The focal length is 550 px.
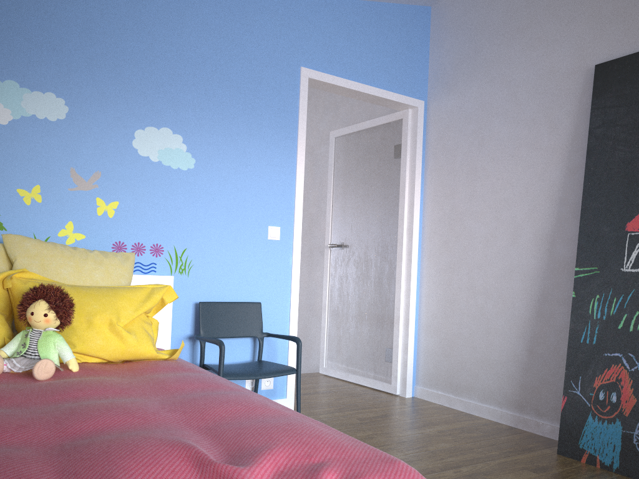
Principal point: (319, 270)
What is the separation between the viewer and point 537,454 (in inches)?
108

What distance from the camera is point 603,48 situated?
9.50ft

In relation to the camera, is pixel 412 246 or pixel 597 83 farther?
pixel 412 246

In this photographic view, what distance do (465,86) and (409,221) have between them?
3.20ft

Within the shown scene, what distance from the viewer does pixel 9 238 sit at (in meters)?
2.39

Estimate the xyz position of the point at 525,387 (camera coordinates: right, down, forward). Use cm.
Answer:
(120, 68, 321)

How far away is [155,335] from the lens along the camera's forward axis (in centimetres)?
238

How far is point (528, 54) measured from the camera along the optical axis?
3286 millimetres

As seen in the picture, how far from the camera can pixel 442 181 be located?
3841 mm

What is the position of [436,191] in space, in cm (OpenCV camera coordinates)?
(82, -55, 388)

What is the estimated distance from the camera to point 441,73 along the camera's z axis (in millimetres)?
3891

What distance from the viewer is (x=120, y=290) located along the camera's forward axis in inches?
89.4

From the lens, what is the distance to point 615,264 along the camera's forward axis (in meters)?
2.66

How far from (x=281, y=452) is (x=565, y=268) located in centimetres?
236

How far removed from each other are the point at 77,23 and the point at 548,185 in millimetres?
2633

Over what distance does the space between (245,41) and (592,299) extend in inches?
93.1

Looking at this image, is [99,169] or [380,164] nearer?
[99,169]

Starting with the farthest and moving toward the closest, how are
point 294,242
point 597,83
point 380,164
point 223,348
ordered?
point 380,164 → point 294,242 → point 597,83 → point 223,348

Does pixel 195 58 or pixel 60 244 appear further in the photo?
pixel 195 58

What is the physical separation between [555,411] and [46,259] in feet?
8.83

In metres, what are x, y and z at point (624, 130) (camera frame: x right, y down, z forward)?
(1.50, -0.68, 2.71)

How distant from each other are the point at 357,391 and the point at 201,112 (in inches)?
88.1

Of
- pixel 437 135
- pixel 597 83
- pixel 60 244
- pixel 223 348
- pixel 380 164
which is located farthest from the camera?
pixel 380 164
